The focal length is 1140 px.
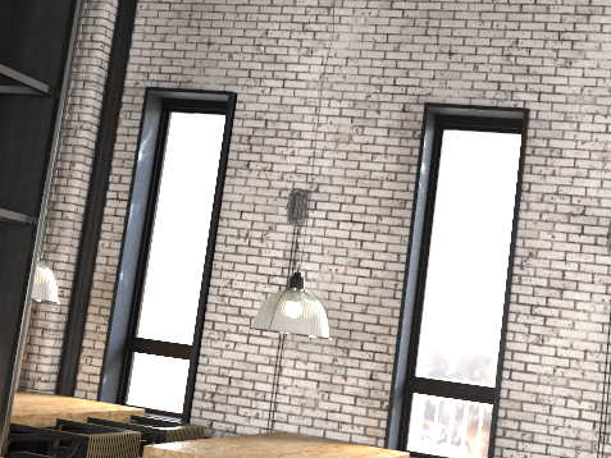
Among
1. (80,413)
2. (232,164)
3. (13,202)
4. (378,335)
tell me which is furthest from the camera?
(232,164)

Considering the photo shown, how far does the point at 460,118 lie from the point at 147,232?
283 centimetres

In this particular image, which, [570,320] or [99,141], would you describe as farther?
[99,141]

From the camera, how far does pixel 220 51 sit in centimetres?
939

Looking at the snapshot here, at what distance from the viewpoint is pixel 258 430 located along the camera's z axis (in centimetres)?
884

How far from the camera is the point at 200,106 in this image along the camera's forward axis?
9622mm

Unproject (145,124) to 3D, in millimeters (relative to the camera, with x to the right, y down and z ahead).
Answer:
(-1339, -875, 9491)

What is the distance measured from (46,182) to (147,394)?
14.4 feet

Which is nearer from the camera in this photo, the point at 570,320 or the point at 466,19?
the point at 570,320

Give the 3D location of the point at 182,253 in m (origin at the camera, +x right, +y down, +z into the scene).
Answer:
(-1.03, 0.21, 9.59)

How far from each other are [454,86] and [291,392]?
8.72 ft

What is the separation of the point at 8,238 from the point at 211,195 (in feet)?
13.5

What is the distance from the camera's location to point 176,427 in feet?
26.6

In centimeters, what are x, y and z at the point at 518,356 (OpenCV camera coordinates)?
(154, 92, 825)

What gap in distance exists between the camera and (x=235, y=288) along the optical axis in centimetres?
906

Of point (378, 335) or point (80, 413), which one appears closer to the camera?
point (80, 413)

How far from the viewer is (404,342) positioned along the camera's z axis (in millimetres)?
8582

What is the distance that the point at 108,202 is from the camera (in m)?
9.55

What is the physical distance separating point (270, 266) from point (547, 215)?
2195 mm

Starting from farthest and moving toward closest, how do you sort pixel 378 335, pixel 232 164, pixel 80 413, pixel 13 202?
1. pixel 232 164
2. pixel 378 335
3. pixel 80 413
4. pixel 13 202

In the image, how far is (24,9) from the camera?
5.66 meters

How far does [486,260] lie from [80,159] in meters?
3.41

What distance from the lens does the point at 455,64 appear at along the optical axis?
28.5 ft
